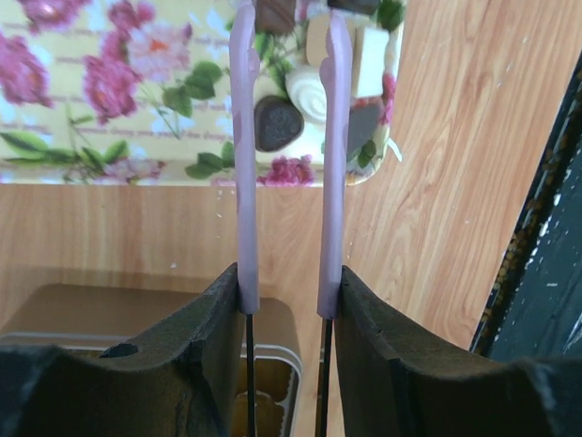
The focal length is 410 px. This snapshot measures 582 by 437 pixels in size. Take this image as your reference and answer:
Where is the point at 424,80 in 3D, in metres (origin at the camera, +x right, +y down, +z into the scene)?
(0.081, -0.083, 0.245)

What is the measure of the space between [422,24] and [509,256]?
0.179 meters

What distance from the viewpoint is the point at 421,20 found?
232mm

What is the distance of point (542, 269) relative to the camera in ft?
1.003

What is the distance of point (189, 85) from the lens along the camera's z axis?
228 millimetres

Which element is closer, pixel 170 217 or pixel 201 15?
pixel 201 15

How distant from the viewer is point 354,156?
252 millimetres

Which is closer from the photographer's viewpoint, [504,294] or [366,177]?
[366,177]

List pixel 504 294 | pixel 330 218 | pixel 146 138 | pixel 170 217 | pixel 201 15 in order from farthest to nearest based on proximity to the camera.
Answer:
pixel 504 294 > pixel 170 217 > pixel 146 138 > pixel 201 15 > pixel 330 218

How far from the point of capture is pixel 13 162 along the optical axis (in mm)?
233

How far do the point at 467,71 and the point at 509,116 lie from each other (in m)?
0.043

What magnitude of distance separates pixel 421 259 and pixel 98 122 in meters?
0.228

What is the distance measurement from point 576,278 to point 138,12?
0.353 meters

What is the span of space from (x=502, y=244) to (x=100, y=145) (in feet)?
0.914

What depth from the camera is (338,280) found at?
0.123 meters

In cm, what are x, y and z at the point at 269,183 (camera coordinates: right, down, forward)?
(-1.2, -2.1, 24.2)

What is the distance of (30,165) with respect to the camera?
0.761ft

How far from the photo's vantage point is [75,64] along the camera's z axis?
8.59 inches

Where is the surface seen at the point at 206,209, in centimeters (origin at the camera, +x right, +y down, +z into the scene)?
(-5.4, -0.6, 26.1)

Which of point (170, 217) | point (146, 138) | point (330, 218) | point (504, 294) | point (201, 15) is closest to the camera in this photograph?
point (330, 218)

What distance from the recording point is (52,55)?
216mm

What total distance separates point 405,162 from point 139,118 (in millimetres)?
165
